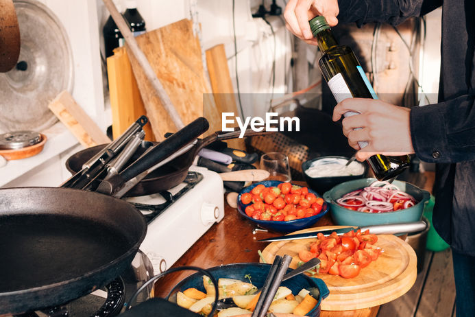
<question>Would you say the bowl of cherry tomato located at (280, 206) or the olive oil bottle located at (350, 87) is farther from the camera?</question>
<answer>bowl of cherry tomato</answer>
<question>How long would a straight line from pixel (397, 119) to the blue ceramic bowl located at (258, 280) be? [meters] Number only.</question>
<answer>0.35</answer>
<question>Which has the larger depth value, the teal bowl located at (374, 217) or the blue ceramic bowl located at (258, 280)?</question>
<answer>teal bowl</answer>
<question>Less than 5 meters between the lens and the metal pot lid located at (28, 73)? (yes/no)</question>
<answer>yes</answer>
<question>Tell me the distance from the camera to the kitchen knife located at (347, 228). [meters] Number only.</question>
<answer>1.71</answer>
